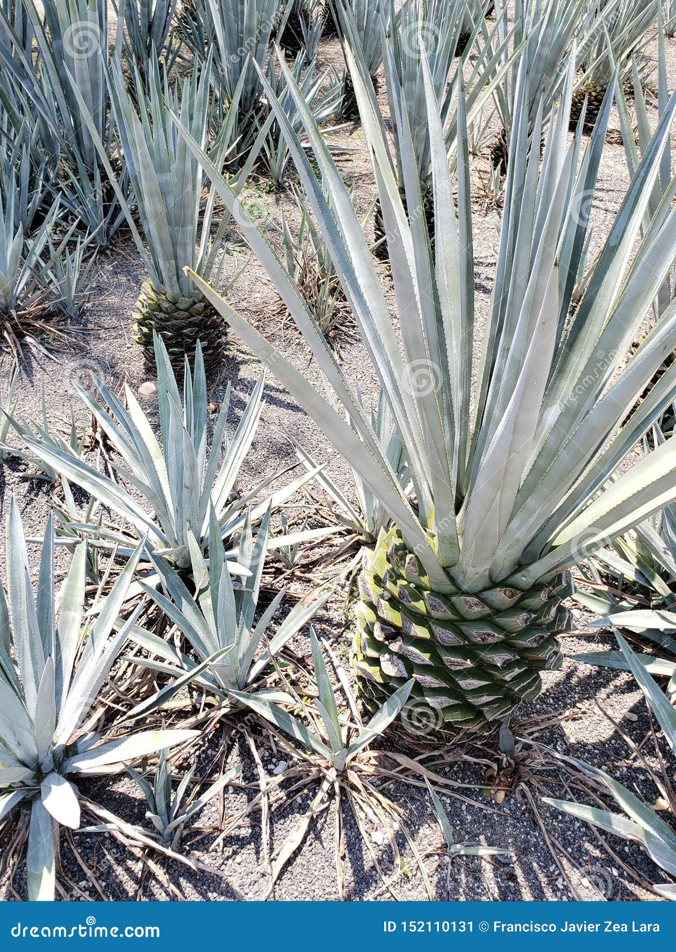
> What depth would a depth sensor at the camera report for the agave leaf @ column 125, row 749? (Unit: cm) Roughly is fine.
It's roughly 163cm from the lens.
> So is the agave trunk @ column 453, row 641 further from the camera than 100cm, would you say?
yes
> Camera-wise, the young agave plant @ column 170, row 208 or the agave rosette @ column 170, row 463, which is closer?
That would be the agave rosette.
> Give me the depth of the spot at column 345, row 789. (Unit: cm) Roughly is fine.
Close to 176cm.
> Estimate how far from the lens the spot at column 267, row 812 is. (Unit: cm) Roughly is fine.
About 172cm.
> Next: the spot at column 585, row 537 or the spot at column 246, row 280, which is closer to the camera?
The spot at column 585, row 537.
